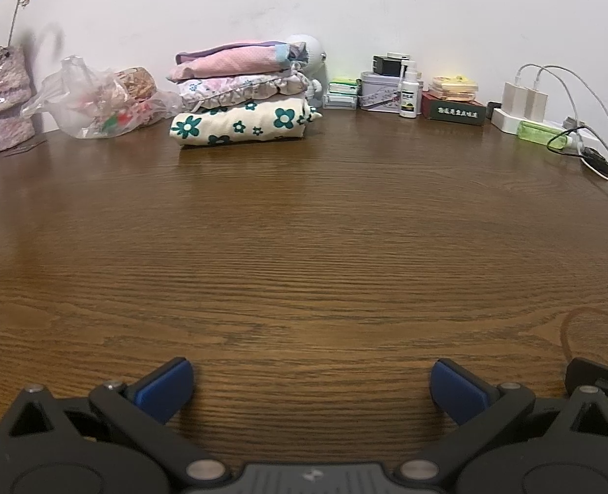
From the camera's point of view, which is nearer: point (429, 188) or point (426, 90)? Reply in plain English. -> Comparing how far point (429, 188) and point (426, 90) are from the camera, the nearer is point (429, 188).
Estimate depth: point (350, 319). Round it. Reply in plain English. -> The estimated depth of point (350, 319) from the camera is 18 centimeters.
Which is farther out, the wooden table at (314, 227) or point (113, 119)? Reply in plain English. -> Checking the wooden table at (314, 227) against point (113, 119), the farther from the camera turns out to be point (113, 119).
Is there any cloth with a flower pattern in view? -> Yes, there is flower-patterned cloth in the folded stack near the back.
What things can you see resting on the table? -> Folded fabrics, a clear plastic bag, a small white bottle, some boxes, a power strip with chargers and cables
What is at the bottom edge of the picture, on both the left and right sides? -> Those are the black fingers of your gripper, with blue pads at their tips.
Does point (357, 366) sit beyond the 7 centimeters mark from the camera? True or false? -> True
